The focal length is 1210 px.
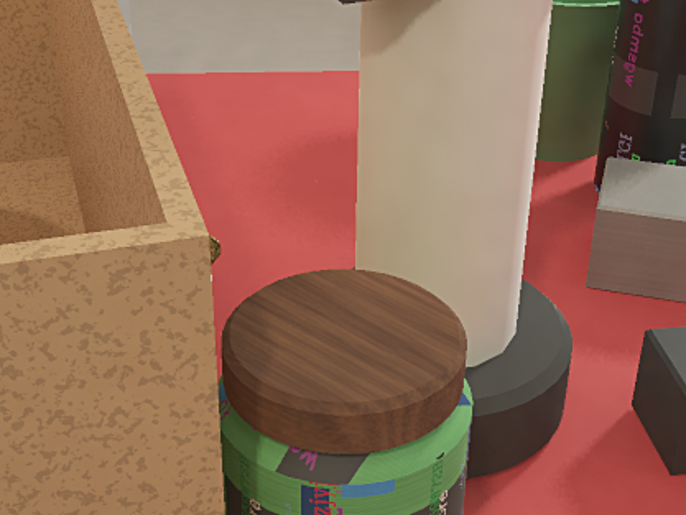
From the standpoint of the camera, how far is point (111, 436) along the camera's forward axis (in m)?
0.23

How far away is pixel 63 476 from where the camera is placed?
23.6 centimetres

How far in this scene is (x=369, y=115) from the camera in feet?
1.23

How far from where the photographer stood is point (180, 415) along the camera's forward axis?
0.24m

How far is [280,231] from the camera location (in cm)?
55.3

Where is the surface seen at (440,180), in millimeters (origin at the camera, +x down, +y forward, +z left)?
(-24, 369, -30)

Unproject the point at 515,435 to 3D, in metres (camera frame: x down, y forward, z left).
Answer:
(0.060, 0.405, -0.058)

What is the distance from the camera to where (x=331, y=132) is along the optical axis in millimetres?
641

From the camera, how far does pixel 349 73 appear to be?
0.71 m

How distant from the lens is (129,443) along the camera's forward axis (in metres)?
0.24

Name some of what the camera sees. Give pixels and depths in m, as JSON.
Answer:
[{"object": "jar", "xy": [343, 486], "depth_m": 0.270}, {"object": "can", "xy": [676, 35], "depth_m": 0.515}]
